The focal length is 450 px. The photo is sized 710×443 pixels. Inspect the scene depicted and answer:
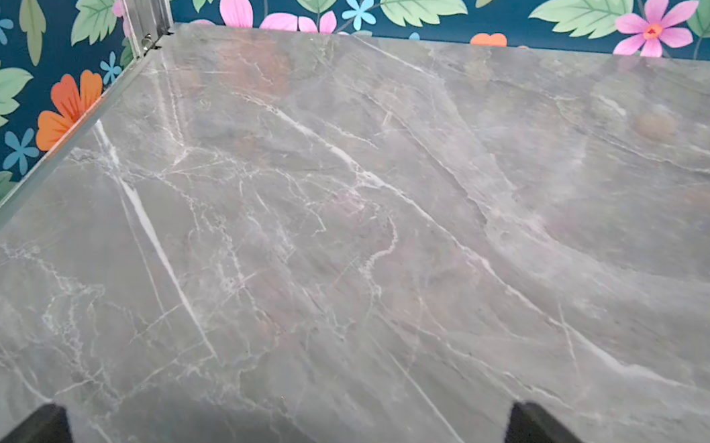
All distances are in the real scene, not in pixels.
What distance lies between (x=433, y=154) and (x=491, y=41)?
19.8cm

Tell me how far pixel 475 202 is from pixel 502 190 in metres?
0.02

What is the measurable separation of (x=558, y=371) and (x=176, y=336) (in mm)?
168

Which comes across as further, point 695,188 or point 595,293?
point 695,188

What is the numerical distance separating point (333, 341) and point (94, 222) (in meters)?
0.16

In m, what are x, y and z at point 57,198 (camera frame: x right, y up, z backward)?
(-0.190, 0.014, -0.263)

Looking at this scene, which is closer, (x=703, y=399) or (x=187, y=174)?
(x=703, y=399)

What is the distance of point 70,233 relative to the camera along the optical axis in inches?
9.62

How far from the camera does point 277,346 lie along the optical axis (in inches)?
8.11

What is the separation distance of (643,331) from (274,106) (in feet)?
0.82

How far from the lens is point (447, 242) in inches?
9.87

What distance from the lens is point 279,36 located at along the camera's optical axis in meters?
0.40

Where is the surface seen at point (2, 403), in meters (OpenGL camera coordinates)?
(-0.152, -0.073, -0.182)

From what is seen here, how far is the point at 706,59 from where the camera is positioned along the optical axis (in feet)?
1.40

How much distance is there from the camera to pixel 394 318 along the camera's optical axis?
0.720 feet

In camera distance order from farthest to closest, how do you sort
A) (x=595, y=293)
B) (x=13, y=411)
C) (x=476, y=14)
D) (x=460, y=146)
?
1. (x=476, y=14)
2. (x=460, y=146)
3. (x=595, y=293)
4. (x=13, y=411)

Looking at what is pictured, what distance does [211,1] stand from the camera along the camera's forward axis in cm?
43.3

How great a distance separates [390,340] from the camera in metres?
0.21

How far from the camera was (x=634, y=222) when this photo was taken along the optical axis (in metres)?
0.27

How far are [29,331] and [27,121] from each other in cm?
18.4

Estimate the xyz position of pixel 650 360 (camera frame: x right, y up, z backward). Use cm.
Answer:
(12.3, -5.4, -21.5)

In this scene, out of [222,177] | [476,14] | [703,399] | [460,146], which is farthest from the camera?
[476,14]

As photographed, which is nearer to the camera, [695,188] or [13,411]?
[13,411]
